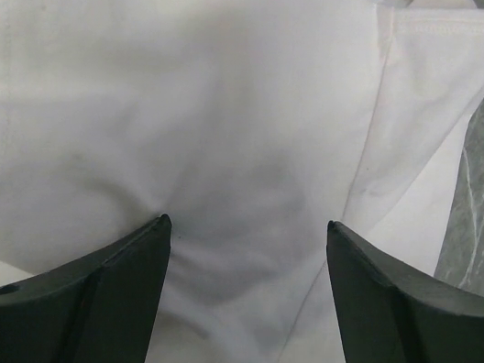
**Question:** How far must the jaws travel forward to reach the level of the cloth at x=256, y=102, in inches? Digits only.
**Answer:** 2.1

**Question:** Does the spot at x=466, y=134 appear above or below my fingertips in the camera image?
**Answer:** Above.

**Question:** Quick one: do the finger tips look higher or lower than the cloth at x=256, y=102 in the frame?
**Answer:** Lower.

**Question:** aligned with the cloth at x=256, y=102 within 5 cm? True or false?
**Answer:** True.

